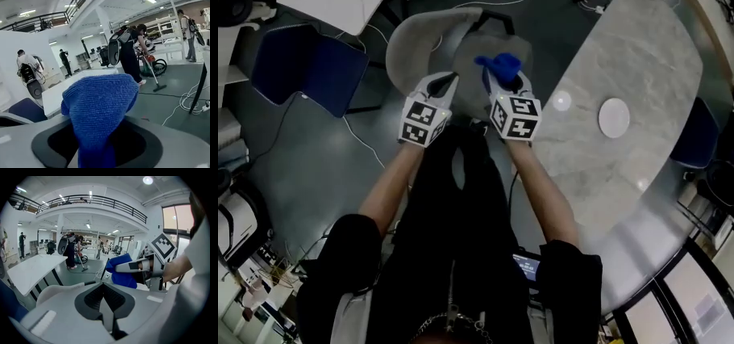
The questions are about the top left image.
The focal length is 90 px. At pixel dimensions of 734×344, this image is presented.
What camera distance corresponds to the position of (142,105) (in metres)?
1.312

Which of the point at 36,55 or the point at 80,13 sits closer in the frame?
the point at 36,55

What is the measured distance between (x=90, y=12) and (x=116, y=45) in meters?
2.620

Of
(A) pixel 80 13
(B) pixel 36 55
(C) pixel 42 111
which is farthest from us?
(A) pixel 80 13

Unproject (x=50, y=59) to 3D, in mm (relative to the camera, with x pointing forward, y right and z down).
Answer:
(2515, -1806, -802)

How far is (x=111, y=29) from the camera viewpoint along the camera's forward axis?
2.691m

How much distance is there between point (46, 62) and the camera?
243.9 centimetres

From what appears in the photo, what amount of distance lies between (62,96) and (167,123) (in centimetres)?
116.1

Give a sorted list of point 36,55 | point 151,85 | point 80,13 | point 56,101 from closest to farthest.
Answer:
1. point 56,101
2. point 151,85
3. point 36,55
4. point 80,13

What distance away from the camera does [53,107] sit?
1.755 ft

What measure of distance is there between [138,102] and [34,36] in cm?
340.7

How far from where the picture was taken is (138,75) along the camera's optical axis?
171.8cm

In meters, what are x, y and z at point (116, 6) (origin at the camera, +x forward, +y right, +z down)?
(3.233, 0.616, -3.653)

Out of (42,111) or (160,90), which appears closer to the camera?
(42,111)

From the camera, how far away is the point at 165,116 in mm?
978

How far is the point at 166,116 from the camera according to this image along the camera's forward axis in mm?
975

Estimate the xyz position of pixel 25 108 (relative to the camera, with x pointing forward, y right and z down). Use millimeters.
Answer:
(734, -850, 288)

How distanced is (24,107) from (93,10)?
3637 millimetres

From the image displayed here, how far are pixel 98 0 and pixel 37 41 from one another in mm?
2428

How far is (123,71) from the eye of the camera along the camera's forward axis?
290.8 cm

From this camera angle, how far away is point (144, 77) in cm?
207.1

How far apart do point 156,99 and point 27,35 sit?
3.728 metres

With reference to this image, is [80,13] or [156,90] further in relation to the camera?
[80,13]
